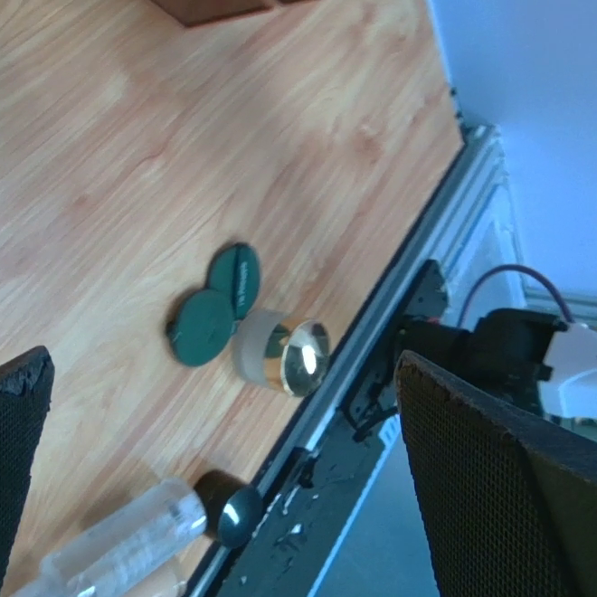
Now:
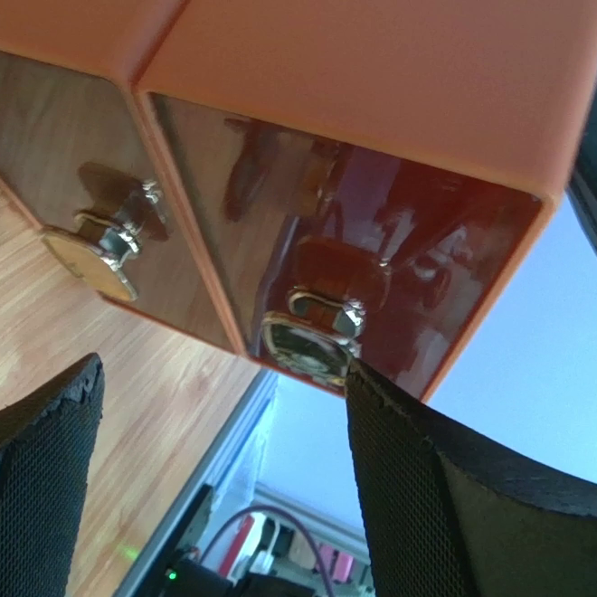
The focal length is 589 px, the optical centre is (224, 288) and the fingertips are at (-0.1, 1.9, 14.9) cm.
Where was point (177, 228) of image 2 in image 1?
out of view
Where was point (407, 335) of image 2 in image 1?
out of view
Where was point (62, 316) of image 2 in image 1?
[157, 47]
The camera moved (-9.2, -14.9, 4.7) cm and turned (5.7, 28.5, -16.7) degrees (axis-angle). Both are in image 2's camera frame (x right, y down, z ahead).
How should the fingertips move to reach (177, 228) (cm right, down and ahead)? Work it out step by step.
In image 1: out of view, so can't triangulate
Depth ≈ 15.3 cm
Right of the camera = (x - centre x) · depth / focal length = (177 - 224) · 15.3 / 589 = -1.2 cm
Down from the camera = (y - centre y) · depth / focal length = (228 - 288) · 15.3 / 589 = -1.6 cm
From the fingertips = (right, down, depth) - fingertips = (-1.2, -1.6, 15.3) - (-0.1, 1.9, 14.9) = (-1.1, -3.5, 0.4) cm
Would the fingertips close on that exact spot? no
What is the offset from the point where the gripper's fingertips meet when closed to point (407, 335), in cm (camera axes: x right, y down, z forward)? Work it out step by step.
In image 1: out of view, so can't triangulate
Depth ≈ 14.4 cm
Right of the camera = (x - centre x) · depth / focal length = (407 - 224) · 14.4 / 589 = 4.5 cm
Down from the camera = (y - centre y) · depth / focal length = (335 - 288) · 14.4 / 589 = 1.1 cm
From the fingertips = (right, down, depth) - fingertips = (4.5, 1.1, 14.4) - (-0.1, 1.9, 14.9) = (4.6, -0.8, -0.5) cm
Would the fingertips close on that exact spot? maybe
